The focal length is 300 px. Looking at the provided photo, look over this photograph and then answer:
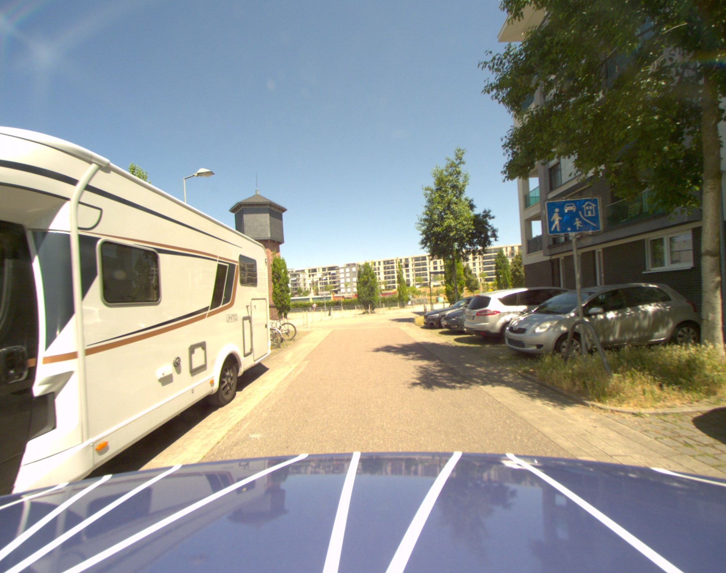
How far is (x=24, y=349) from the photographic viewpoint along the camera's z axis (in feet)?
6.03

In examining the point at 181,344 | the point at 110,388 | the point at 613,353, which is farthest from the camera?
the point at 613,353

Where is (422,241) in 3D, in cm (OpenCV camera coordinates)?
(337, -253, 1753)

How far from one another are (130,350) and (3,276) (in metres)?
1.01

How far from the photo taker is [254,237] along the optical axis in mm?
42796

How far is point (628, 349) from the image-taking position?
20.2ft

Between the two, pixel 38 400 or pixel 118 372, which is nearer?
pixel 38 400

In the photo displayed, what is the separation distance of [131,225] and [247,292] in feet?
9.44

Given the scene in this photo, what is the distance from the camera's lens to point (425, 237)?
1751cm

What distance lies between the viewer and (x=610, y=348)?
6075 mm

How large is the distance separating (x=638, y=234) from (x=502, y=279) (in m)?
26.3

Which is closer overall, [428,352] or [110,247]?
[110,247]

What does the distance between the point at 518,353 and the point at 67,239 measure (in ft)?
24.8

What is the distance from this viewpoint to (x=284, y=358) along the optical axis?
875cm

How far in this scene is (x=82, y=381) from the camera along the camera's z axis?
214 centimetres

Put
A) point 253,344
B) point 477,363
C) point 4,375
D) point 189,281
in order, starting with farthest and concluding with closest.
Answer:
point 477,363 > point 253,344 > point 189,281 > point 4,375

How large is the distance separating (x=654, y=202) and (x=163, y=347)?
806cm

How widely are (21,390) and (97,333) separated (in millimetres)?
568

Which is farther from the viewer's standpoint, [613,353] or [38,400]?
[613,353]

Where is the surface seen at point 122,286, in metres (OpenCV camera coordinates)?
(-2.27, 0.00, 2.77)

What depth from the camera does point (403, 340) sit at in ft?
37.8

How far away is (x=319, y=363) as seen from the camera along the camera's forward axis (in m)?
7.84

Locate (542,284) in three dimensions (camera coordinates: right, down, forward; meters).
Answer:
(10.46, -0.06, 17.75)
